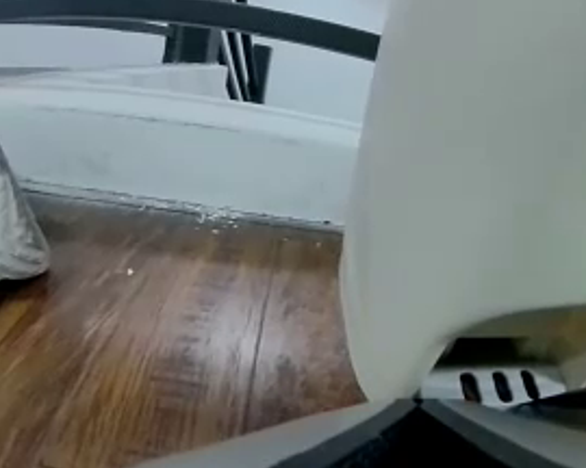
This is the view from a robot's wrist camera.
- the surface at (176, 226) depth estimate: 343 millimeters
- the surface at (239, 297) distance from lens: 256 millimeters
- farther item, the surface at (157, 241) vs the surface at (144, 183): The surface at (144, 183)
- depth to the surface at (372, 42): 354 millimeters
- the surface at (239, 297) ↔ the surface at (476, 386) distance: 178 millimeters
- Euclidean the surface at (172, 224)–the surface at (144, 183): 67 millimeters
